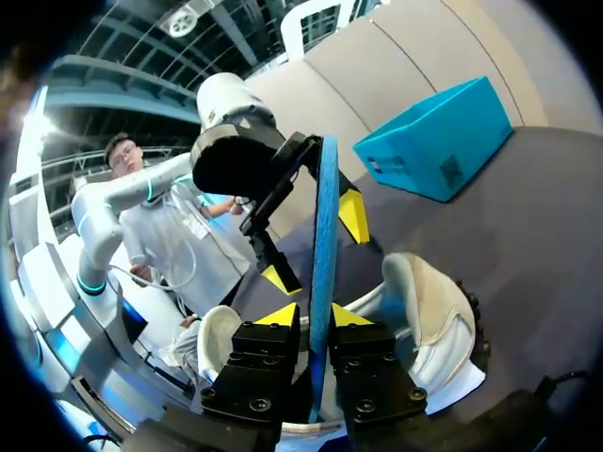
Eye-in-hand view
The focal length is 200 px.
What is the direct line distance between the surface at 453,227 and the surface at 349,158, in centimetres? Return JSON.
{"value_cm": 150.1}

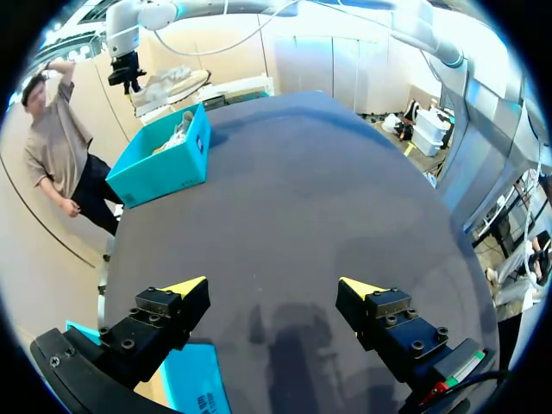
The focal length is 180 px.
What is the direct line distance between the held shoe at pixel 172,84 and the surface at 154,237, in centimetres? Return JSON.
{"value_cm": 43.9}

